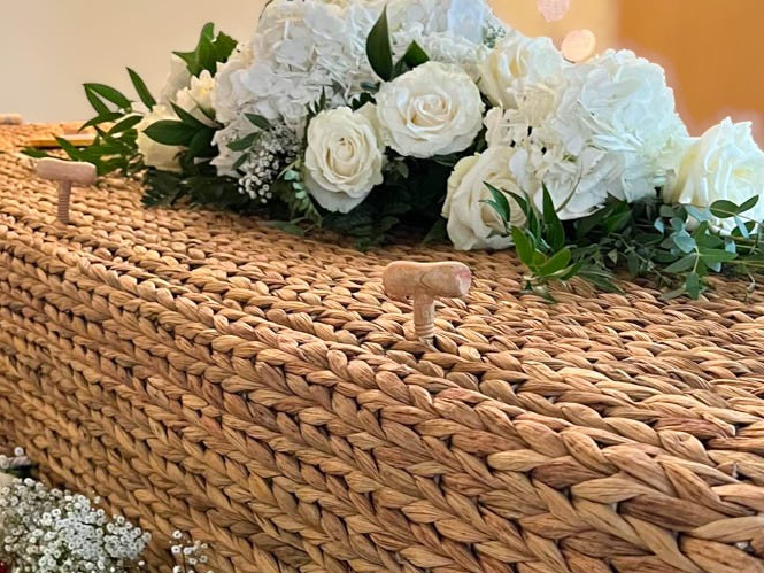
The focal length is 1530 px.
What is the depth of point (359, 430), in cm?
101.8
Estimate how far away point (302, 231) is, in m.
1.338
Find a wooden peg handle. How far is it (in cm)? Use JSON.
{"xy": [425, 288], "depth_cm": 102.5}
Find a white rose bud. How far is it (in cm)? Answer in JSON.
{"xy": [342, 157], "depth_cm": 130.4}
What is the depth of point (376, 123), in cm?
131.8
